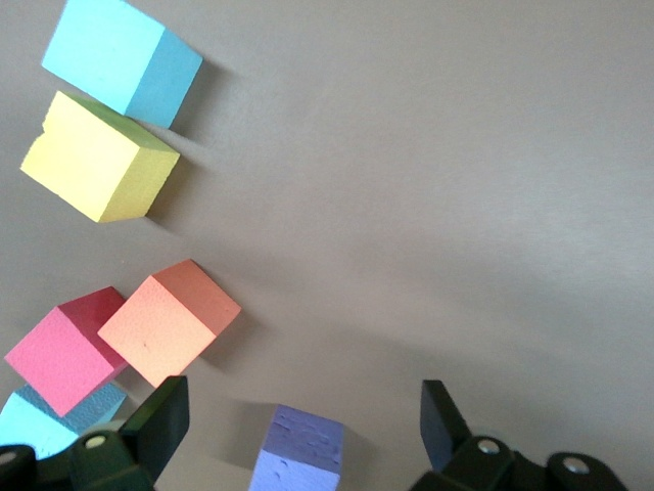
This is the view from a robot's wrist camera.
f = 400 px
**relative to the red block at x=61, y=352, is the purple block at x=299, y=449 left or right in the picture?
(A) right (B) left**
(A) right

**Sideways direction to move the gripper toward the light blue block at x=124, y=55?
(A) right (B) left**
(B) left

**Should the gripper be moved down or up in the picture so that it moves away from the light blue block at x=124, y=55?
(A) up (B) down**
(B) down

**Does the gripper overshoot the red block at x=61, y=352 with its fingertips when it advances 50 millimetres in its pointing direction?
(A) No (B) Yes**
(A) No

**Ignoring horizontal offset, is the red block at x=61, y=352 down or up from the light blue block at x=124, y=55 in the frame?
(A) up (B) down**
(B) down

